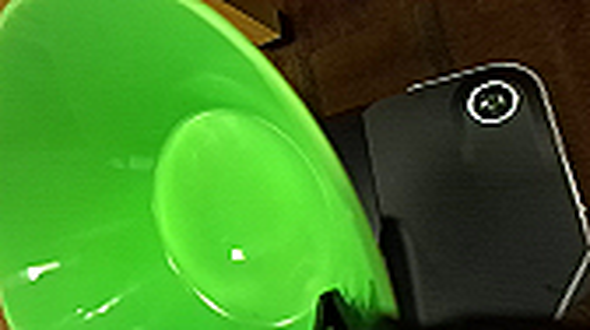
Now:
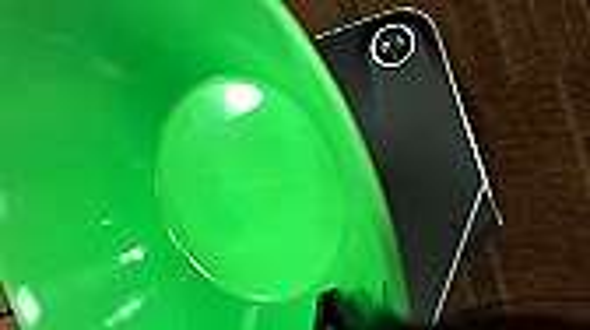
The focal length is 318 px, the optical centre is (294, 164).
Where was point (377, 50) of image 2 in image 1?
[475, 107]
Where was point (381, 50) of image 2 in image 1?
[479, 107]
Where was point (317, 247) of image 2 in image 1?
out of view
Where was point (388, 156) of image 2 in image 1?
[482, 210]
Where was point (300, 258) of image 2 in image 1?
out of view
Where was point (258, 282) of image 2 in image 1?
out of view
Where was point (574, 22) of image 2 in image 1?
out of view
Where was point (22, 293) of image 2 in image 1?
out of view
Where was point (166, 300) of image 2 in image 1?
out of view
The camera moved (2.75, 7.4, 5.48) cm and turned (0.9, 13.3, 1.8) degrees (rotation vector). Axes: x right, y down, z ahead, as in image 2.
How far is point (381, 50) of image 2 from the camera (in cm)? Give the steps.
In image 1: (479, 107)
Lens distortion: small
Corrected for the turn = (479, 107) rotated by (-0.9, -13.3, -1.8) degrees = (389, 113)
Disparity in y = 113 - 50 = 63 px
Pixels from centre = 113 - 164 = -51 px
Depth = (focal length · move down - pixels from centre · move ahead) / disparity = (318 · 7.4 - (-51) · 5.48) / 63 = (2353.2 - (-279.48)) / 63 = 2632.68 / 63 = 41.8 cm
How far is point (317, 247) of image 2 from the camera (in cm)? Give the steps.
In image 1: out of view, so can't triangulate
Depth by eye ≈ 15.4 cm
